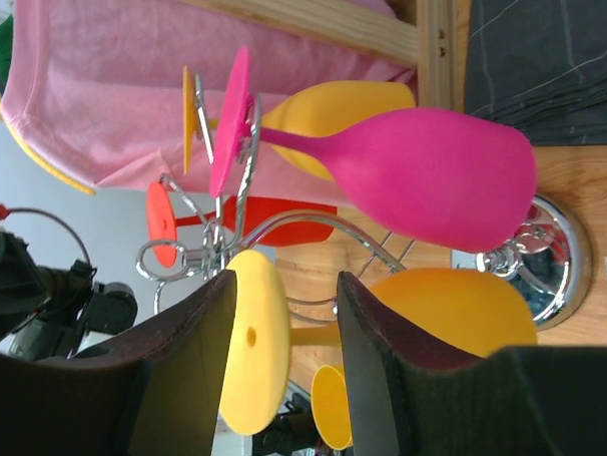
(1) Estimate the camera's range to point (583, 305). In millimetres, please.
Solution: 348
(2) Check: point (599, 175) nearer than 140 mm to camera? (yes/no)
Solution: No
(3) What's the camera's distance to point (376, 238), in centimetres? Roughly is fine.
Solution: 62
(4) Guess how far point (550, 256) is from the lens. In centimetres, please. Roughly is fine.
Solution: 36
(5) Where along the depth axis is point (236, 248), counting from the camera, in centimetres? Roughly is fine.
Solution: 27
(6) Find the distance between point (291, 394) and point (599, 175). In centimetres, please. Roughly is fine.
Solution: 71
